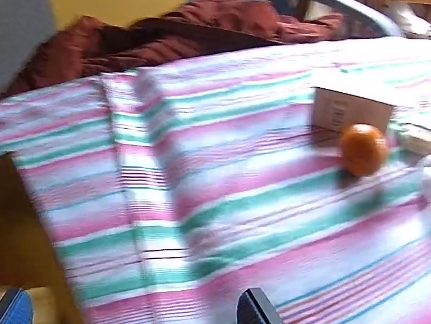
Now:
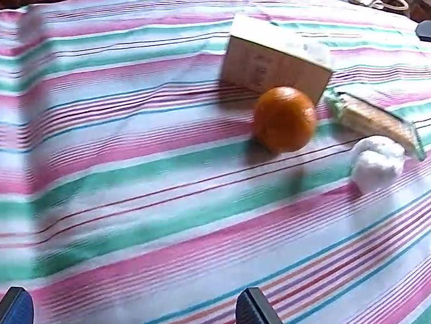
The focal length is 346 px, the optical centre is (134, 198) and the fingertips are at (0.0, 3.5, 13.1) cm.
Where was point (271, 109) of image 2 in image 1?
[351, 143]
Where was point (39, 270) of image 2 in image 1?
[193, 274]
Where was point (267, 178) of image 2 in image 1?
[356, 197]
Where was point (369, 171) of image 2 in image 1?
out of view
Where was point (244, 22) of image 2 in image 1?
[321, 73]
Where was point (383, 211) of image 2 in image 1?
out of view
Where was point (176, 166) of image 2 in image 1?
[287, 193]
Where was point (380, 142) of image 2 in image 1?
out of view
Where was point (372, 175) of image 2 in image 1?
out of view
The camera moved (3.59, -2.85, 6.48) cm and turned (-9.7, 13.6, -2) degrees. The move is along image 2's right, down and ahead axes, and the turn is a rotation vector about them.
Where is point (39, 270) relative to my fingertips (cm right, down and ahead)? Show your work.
Match in image 1: (193, 274)
Lens distortion: too large to triangulate
Estimated depth ≈ 19.6 cm
Right of the camera ≈ -5.6 cm
Down from the camera ≈ 4.3 cm
Offset = (right, down, depth) - fingertips = (-5.6, 4.3, 19.6) - (0.0, 3.5, 13.1) = (-5.6, 0.8, 6.5) cm
If I closed now, would that point be between the fingertips? no
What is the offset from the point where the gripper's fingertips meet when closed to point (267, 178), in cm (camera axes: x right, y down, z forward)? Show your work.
Match in image 1: (356, 197)
Lens distortion: too large to triangulate
Estimated depth ≈ 23.4 cm
Right of the camera ≈ 9.6 cm
Down from the camera ≈ -1.4 cm
Offset = (right, down, depth) - fingertips = (9.6, -1.4, 23.4) - (0.0, 3.5, 13.1) = (9.6, -4.9, 10.3) cm
If I closed now, would that point be between the fingertips? no
